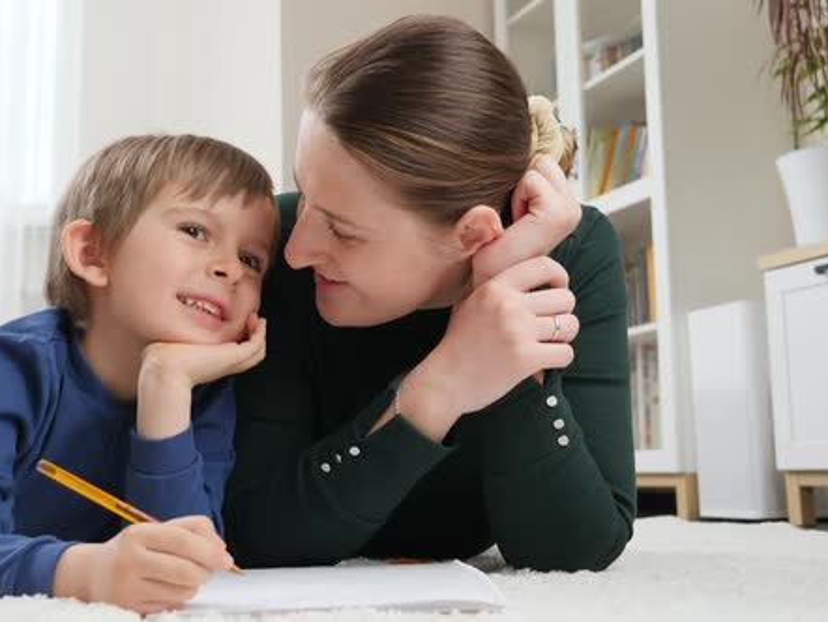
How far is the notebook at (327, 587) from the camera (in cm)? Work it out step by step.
Endpoints: (199, 589), (495, 585)
Actual size: about 21.9 cm
Size in the image = sqrt((495 - 199)^2 + (589 - 585)^2) = 296 px
Focal length: about 1060 px
Depth = focal length * actual size / size in the image = 1060 * 21.9 / 296 = 78.4 cm
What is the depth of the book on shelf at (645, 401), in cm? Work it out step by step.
Endpoints: (643, 342), (647, 450)
Actual size: about 29.1 cm
Size in the image = sqrt((647 - 643)^2 + (450 - 342)^2) = 108 px
Depth = focal length * actual size / size in the image = 1060 * 29.1 / 108 = 285.6 cm
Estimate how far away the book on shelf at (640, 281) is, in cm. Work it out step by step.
Endpoints: (638, 250), (642, 325)
Actual size: about 20.6 cm
Size in the image = sqrt((642 - 638)^2 + (325 - 250)^2) = 75 px
Depth = focal length * actual size / size in the image = 1060 * 20.6 / 75 = 291.1 cm
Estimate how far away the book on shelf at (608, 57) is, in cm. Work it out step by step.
Endpoints: (582, 62), (642, 41)
Actual size: about 18.4 cm
Size in the image = sqrt((642 - 582)^2 + (62 - 41)^2) = 64 px
Depth = focal length * actual size / size in the image = 1060 * 18.4 / 64 = 304.8 cm
